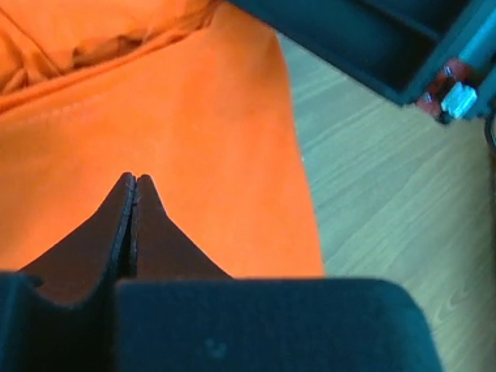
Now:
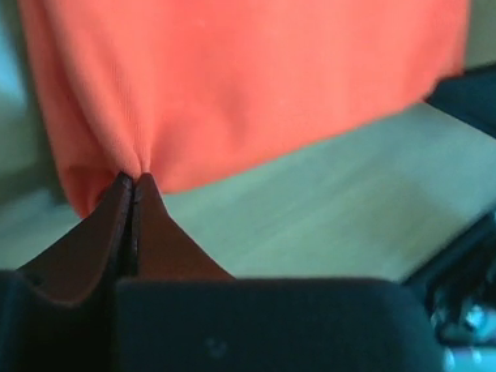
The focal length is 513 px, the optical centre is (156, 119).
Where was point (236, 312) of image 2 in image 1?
on the gripper
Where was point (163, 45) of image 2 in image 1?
out of view
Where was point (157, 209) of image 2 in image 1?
on the gripper
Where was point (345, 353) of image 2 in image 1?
on the gripper
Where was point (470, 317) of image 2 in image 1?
out of view
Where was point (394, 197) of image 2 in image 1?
out of view
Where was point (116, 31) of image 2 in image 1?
out of view
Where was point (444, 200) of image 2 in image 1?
out of view
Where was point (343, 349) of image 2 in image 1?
on the gripper
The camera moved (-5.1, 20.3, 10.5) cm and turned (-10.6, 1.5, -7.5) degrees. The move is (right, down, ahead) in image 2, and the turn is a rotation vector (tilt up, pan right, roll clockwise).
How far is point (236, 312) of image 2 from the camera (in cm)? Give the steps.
Match in image 1: it moves with the camera, so can't triangulate
Depth ~ 3.1 cm
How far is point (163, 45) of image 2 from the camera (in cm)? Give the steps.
Match in image 1: out of view, so can't triangulate
Depth ~ 16.3 cm
